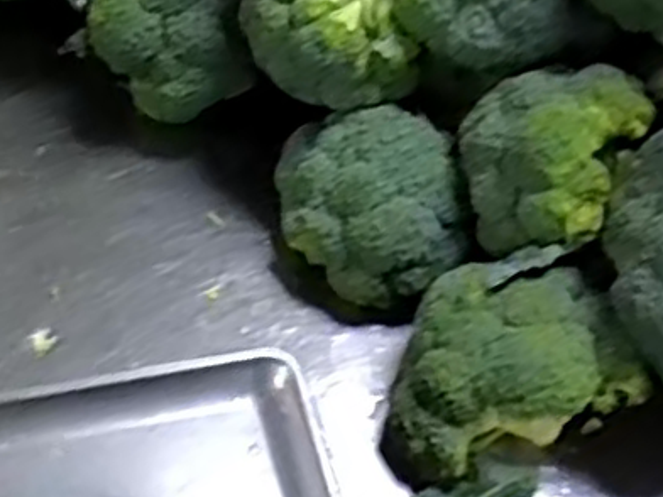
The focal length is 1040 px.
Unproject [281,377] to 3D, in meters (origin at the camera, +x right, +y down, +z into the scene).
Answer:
(-0.023, 0.058, 0.467)

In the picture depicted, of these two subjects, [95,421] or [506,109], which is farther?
[506,109]

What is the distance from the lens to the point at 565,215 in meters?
0.55

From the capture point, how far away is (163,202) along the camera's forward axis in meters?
0.67

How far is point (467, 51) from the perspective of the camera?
0.59 metres

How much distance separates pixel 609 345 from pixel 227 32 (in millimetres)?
304

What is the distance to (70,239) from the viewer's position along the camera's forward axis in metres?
0.65

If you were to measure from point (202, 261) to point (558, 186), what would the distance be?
0.743 feet

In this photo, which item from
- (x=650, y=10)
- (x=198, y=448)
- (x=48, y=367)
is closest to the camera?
(x=198, y=448)

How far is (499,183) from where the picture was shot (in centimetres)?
57.1

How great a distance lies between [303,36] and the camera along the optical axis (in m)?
0.58

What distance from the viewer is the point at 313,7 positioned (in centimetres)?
58.9

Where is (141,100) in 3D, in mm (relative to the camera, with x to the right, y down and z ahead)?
(-128, -100, 695)

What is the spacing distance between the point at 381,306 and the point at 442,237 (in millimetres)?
58

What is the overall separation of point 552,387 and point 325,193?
0.570 feet

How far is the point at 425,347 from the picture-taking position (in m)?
0.56

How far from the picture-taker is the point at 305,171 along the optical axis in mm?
622

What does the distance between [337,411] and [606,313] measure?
0.532 ft

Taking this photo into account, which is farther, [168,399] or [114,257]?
[114,257]

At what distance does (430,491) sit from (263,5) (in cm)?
28.7

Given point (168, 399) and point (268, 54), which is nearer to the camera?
point (168, 399)

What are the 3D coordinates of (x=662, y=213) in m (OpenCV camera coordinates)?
(0.163, -0.017, 0.518)

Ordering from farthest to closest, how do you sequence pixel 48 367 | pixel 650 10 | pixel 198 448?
1. pixel 48 367
2. pixel 650 10
3. pixel 198 448
